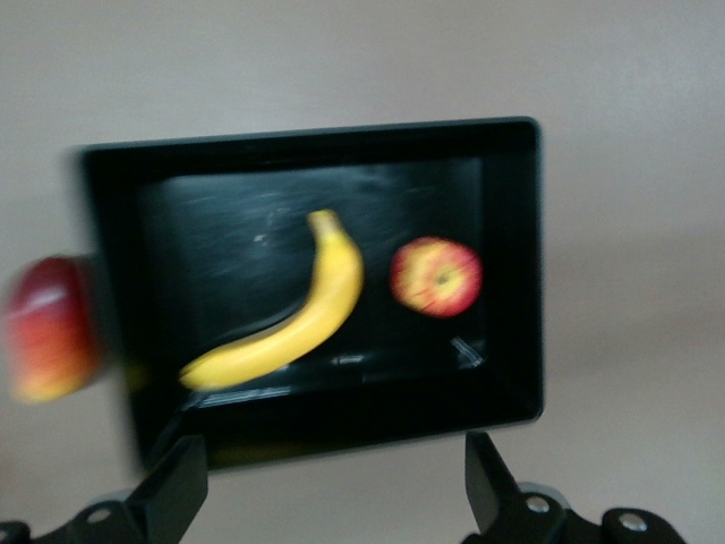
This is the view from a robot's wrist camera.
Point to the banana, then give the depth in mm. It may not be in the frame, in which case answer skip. (289,329), 378 mm
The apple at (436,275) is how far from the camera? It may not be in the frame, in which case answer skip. About 361 mm
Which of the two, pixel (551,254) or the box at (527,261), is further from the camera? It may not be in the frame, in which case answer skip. Pixel (551,254)
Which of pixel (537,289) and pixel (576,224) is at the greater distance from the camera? Pixel (576,224)
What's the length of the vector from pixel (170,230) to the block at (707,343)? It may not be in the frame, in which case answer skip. skip
